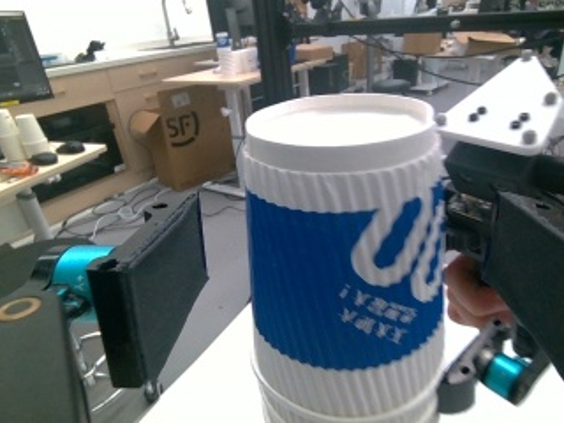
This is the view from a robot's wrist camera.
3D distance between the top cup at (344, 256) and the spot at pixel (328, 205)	0.015 meters
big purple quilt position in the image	big purple quilt not found
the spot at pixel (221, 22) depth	2.554 meters
